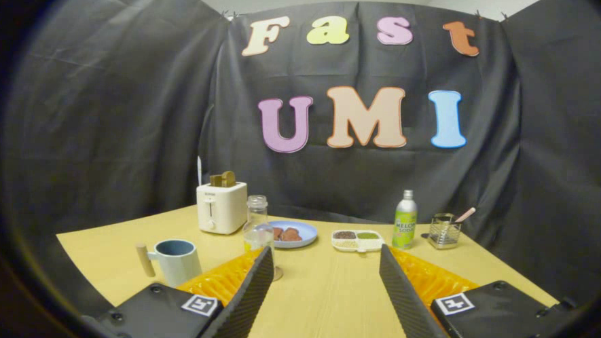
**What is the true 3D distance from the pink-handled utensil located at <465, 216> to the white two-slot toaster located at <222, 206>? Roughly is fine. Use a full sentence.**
The white two-slot toaster located at <222, 206> lies at a distance from the pink-handled utensil located at <465, 216> of about 719 millimetres.

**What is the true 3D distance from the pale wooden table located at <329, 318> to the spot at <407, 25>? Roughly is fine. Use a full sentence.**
The spot at <407, 25> lies at a distance from the pale wooden table located at <329, 318> of about 1426 millimetres.

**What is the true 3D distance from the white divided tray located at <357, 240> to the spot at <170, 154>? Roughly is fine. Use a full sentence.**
The spot at <170, 154> lies at a distance from the white divided tray located at <357, 240> of about 1008 millimetres.

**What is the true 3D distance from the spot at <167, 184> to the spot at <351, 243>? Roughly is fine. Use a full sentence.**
The spot at <351, 243> lies at a distance from the spot at <167, 184> of about 951 millimetres.

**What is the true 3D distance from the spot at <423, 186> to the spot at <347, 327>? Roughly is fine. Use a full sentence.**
The spot at <347, 327> lies at a distance from the spot at <423, 186> of about 776 millimetres.

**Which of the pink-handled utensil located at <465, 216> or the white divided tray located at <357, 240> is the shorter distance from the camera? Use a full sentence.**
Of the two, the pink-handled utensil located at <465, 216> and the white divided tray located at <357, 240>, the one nearest the camera is the pink-handled utensil.

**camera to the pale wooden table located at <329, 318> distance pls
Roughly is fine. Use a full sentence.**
Seen from the camera, the pale wooden table located at <329, 318> lies at a depth of 292 millimetres.

